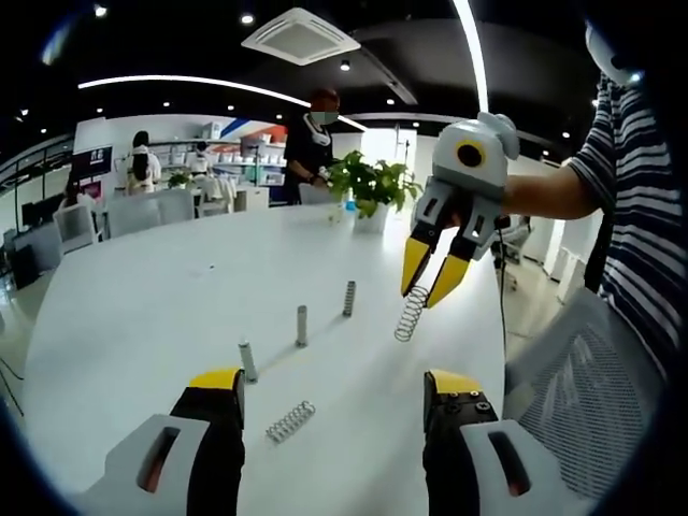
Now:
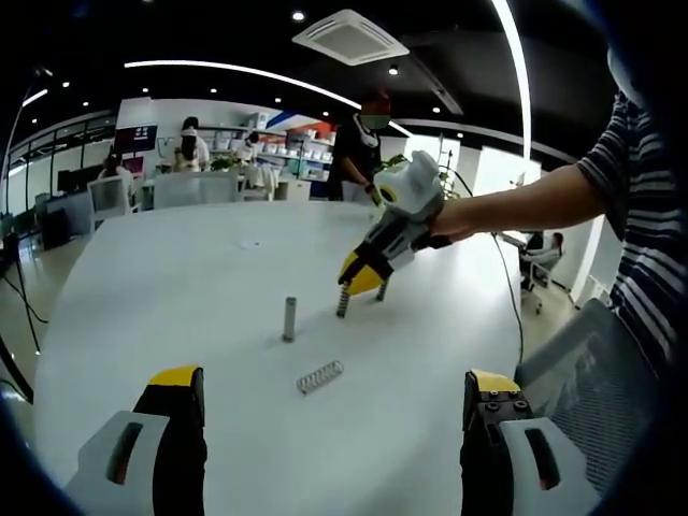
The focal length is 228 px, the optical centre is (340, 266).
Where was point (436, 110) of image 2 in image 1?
[391, 102]
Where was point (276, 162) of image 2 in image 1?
[233, 171]
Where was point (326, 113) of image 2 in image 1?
[279, 116]
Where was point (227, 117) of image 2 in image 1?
[181, 130]
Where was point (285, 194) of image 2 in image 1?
[244, 203]
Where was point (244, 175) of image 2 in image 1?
[201, 189]
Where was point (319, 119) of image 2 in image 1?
[273, 123]
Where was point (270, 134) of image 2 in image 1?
[225, 143]
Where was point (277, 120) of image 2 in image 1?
[231, 128]
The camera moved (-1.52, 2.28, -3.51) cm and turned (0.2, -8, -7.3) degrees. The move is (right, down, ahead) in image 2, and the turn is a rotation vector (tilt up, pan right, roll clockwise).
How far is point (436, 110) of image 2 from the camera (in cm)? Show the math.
Same point in image 1: (391, 102)
Lens distortion: too large to triangulate
Estimated depth ≈ 394.4 cm
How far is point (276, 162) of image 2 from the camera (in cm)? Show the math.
Same point in image 1: (233, 171)
Lens distortion: too large to triangulate
Estimated depth ≈ 431.1 cm
